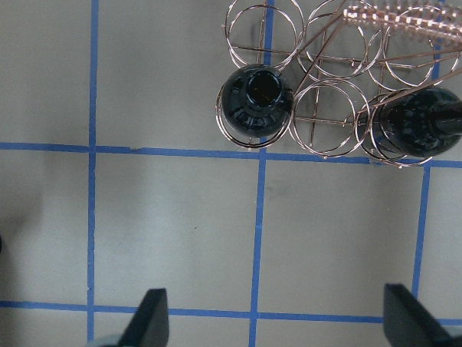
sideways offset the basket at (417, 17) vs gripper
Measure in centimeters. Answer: Right 7.6cm.
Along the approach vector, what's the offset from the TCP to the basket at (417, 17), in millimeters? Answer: Roughly 33mm.
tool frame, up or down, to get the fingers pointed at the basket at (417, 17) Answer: Up.
